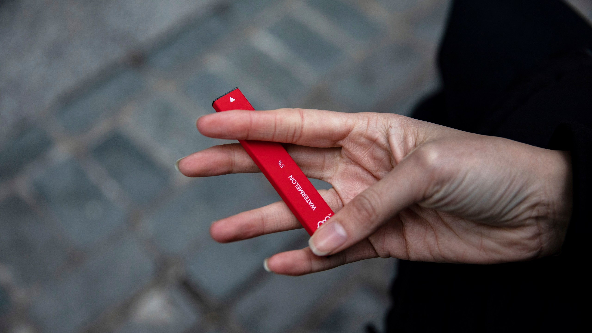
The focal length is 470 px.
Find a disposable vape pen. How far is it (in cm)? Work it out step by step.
Position in the image: (280, 171)
Edges: (222, 95), (321, 224)
Size in pixels = sqrt((321 - 222)**2 + (224 - 95)**2) = 163 px
True size ~ 7.6 cm
Depth = focal length * true size / size in pixels = 470 * 7.6 / 163 = 21.9 cm
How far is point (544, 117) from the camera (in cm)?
22.1
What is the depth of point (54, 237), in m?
0.33
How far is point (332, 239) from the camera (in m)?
0.19
